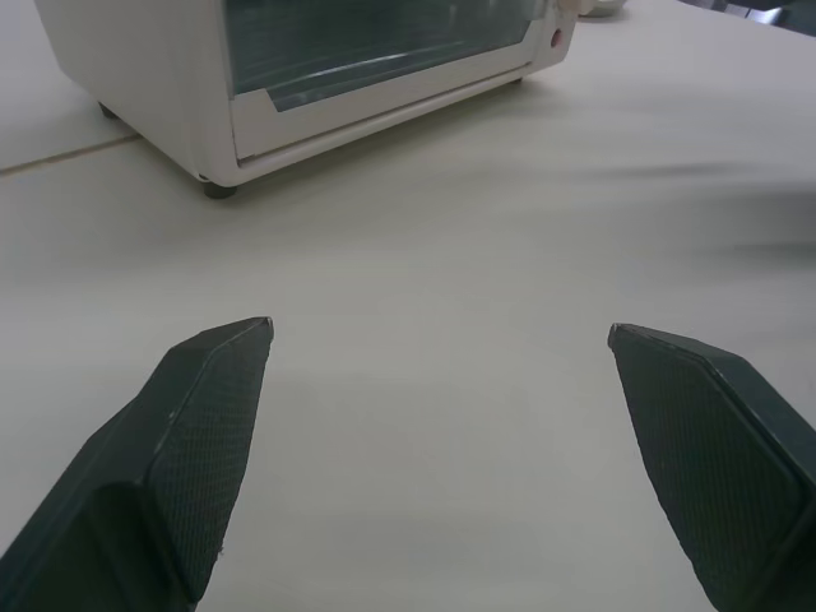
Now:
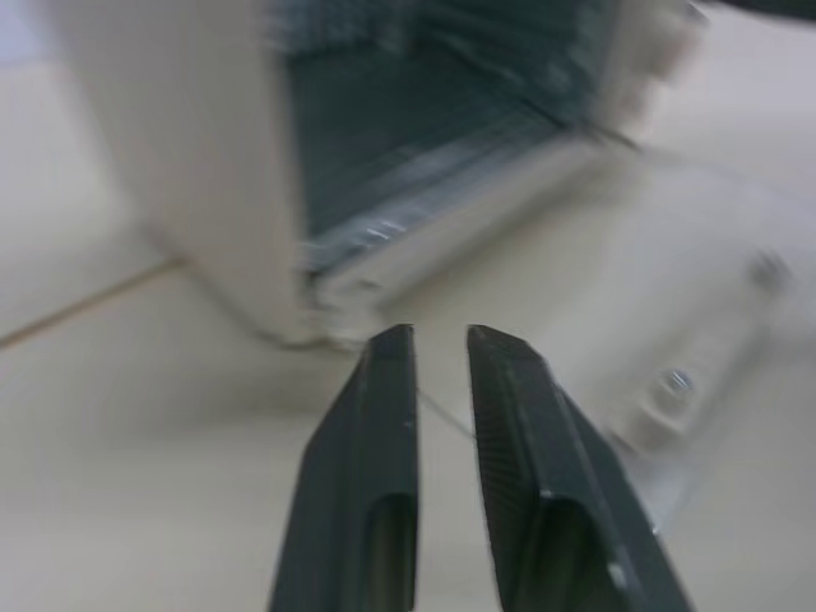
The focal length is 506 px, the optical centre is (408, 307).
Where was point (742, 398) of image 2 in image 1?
[632, 258]
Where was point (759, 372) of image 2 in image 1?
[649, 243]
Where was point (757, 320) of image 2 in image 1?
[654, 210]
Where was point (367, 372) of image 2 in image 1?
on the gripper
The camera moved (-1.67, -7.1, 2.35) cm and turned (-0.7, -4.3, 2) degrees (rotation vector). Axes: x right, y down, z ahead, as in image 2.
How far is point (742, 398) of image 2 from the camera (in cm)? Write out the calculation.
Match in image 1: (632, 258)
Lens distortion: small
Without the rotation = (632, 258) rotated by (0.7, 4.3, -2) degrees = (677, 241)
Disparity in y = 241 - 398 = -157 px
Pixels from centre = 241 - 307 = -66 px
Depth = (focal length × move down - pixels from centre × move ahead) / disparity = (506 × (-7.1) - (-66) × 2.35) / (-157) = (-3592.6 - (-155.1)) / (-157) = -3437.5 / (-157) = 21.9 cm
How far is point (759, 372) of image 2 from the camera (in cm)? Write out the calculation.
Match in image 1: (649, 243)
Lens distortion: small
Without the rotation = (649, 243) rotated by (0.7, 4.3, -2) degrees = (695, 225)
Disparity in y = 225 - 372 = -147 px
Pixels from centre = 225 - 307 = -82 px
Depth = (focal length × move down - pixels from centre × move ahead) / disparity = (506 × (-7.1) - (-82) × 2.35) / (-147) = (-3592.6 - (-192.7)) / (-147) = -3399.9 / (-147) = 23.1 cm
